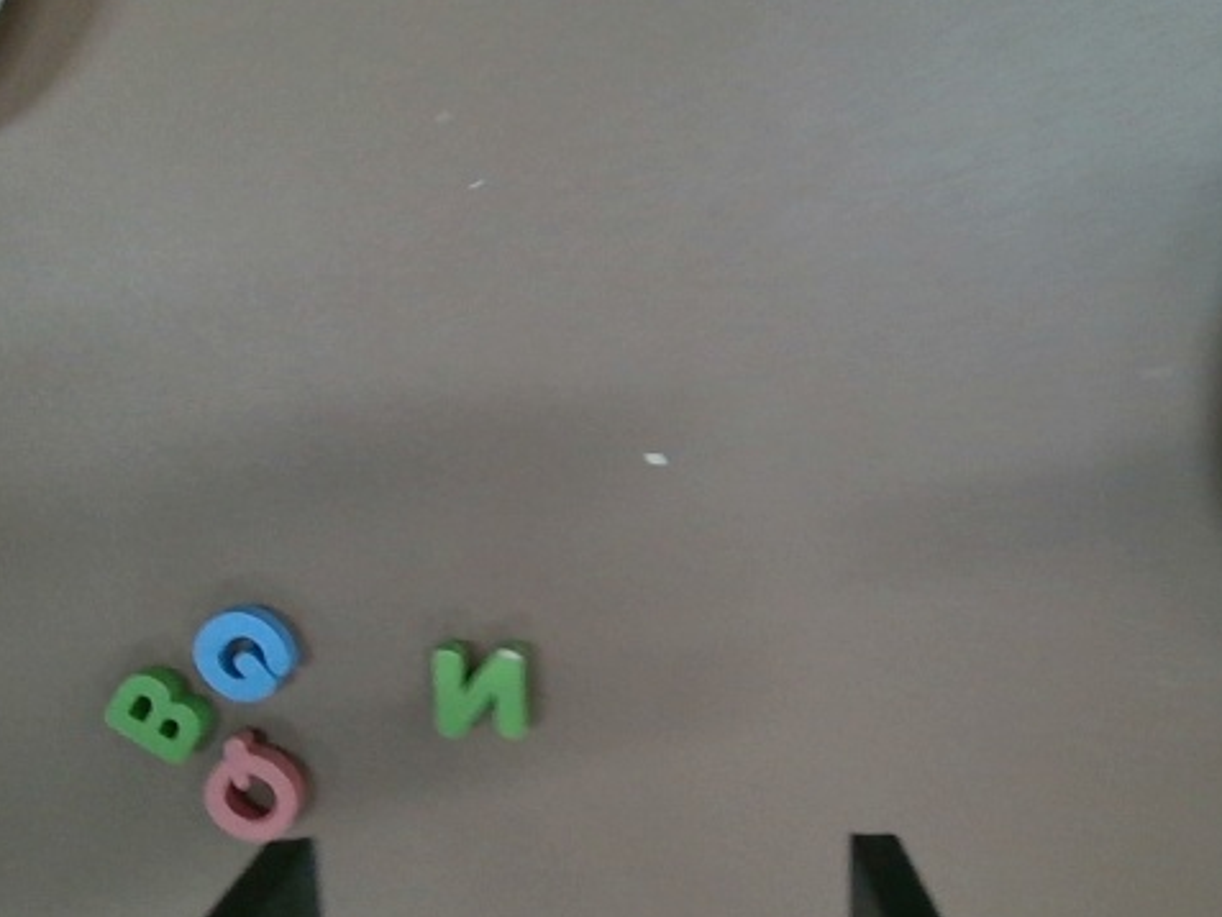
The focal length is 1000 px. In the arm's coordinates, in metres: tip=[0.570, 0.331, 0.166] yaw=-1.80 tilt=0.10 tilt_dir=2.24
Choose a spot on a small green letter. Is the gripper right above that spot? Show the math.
Small green letter: at (498, 687)
Going straight down, the gripper lands at: (643, 582)
Gap right in the image ≈ -0.048 m
Gap up in the image ≈ -0.035 m
Image right, in the arm's axes = (cos(yaw), sin(yaw)) = (cos(-1.80), sin(-1.80)) = (-0.227, -0.974)
Image up, in the arm's axes = (-sin(yaw), cos(yaw)) = (0.974, -0.227)
Move = gap right × image right + gap up × image up = -0.048 × (-0.227, -0.974) + (-0.035) × (0.974, -0.227) = (-0.023, 0.055) m
Goal = tip + move = (0.570, 0.331) + (-0.023, 0.055) = (0.547, 0.386) m
Distance to move = √((-0.023)² + 0.055²) = 0.060 m
Lined up (within 0.02 m)? 0.060 ≥ 0.02, so no
